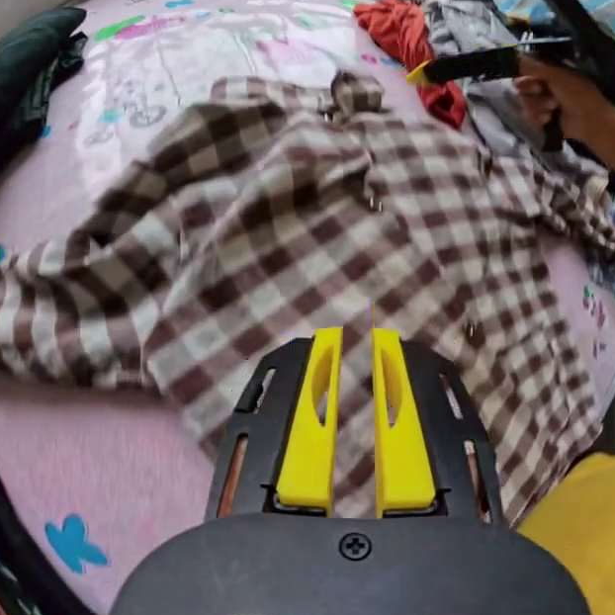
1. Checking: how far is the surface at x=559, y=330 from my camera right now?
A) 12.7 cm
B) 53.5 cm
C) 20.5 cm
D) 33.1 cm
D
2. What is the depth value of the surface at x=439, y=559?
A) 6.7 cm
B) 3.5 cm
B
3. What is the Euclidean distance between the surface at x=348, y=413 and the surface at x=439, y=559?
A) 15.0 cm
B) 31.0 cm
A
